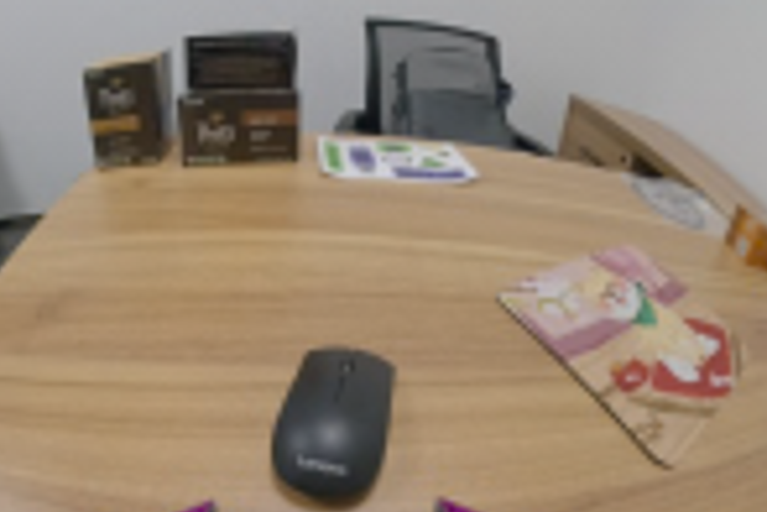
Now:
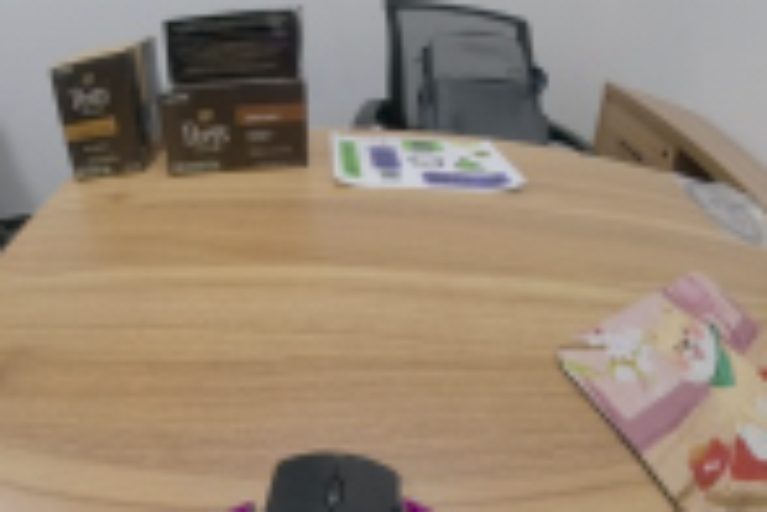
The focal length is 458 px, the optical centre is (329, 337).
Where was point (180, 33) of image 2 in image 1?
[198, 48]
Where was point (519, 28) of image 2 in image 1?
[488, 45]
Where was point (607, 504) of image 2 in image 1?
[538, 391]
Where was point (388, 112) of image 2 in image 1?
[365, 121]
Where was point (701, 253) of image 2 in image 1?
[636, 232]
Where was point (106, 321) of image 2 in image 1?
[144, 269]
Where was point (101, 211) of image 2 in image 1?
[127, 192]
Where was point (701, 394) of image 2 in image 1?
[622, 328]
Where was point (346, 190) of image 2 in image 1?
[330, 180]
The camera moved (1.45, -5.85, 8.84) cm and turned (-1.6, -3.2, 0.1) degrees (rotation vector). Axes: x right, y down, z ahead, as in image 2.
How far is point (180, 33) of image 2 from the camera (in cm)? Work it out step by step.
Match in image 1: (198, 48)
Lens distortion: too large to triangulate
Depth by eye ≈ 34.7 cm
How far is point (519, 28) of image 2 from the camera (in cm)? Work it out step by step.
Match in image 1: (488, 45)
Lens distortion: too large to triangulate
Depth by eye ≈ 97.8 cm
